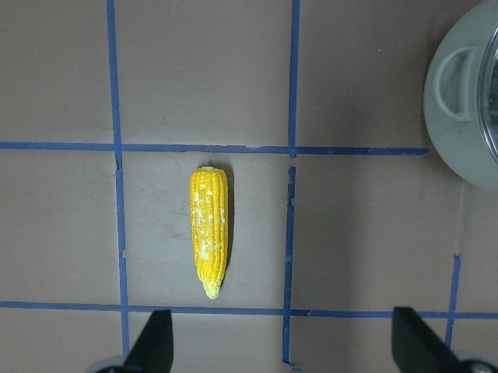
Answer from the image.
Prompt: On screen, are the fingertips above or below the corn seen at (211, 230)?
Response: Below

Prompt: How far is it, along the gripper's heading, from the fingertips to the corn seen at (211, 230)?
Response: ~12.4 in

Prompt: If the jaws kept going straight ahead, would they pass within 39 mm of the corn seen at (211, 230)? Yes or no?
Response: No

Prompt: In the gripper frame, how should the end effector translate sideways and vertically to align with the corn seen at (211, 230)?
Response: Left: 2.6 in, down: 1.3 in

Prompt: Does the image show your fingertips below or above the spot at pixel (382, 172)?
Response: Below

